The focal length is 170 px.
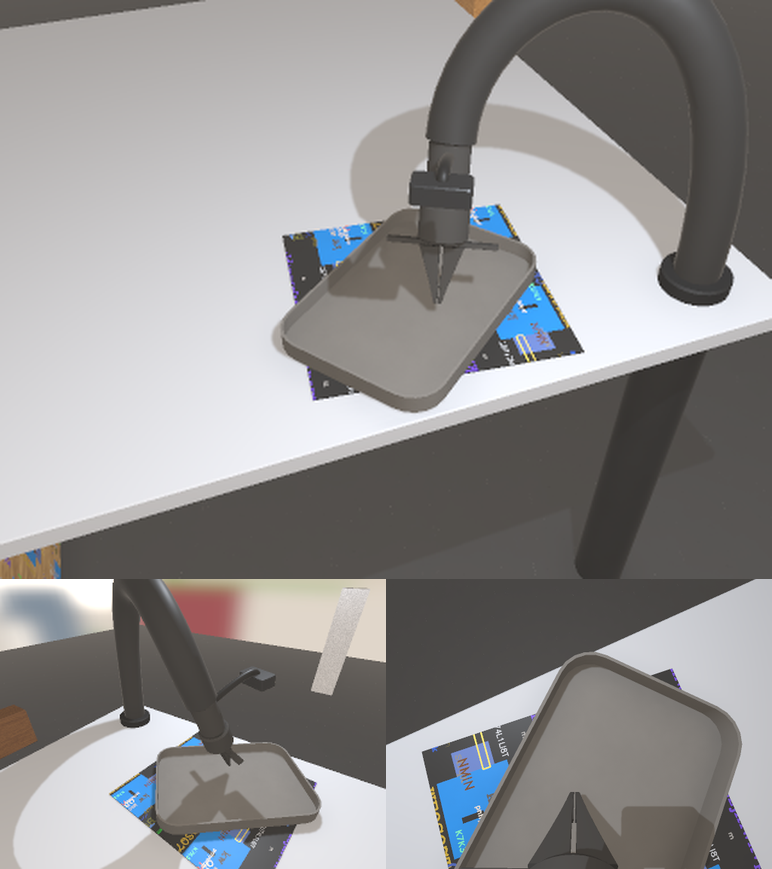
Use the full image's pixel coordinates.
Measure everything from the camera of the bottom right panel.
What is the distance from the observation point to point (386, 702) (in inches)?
36.66

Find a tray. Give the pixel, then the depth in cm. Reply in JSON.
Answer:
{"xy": [620, 768], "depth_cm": 19.8}

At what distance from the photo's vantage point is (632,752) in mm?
201

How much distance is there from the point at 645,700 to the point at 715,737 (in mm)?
96

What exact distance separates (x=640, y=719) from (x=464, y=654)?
3.783 ft

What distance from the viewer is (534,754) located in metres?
0.197

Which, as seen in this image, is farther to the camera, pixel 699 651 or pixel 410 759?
pixel 699 651

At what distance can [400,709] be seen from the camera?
0.928 m

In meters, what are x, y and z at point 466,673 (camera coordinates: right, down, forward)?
(-0.645, -0.289, 0.969)

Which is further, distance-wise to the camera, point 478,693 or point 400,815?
point 478,693

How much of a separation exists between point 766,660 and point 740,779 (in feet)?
0.551

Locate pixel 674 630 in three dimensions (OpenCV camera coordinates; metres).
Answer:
(0.132, -0.129, 0.232)

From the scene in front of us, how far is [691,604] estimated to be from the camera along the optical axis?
108.3cm

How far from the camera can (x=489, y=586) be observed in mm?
1052

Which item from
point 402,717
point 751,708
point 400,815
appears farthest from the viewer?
point 402,717

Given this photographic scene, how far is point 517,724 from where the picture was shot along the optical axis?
204 millimetres

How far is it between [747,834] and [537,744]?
0.267 metres

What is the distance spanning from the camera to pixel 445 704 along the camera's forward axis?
3.084 ft
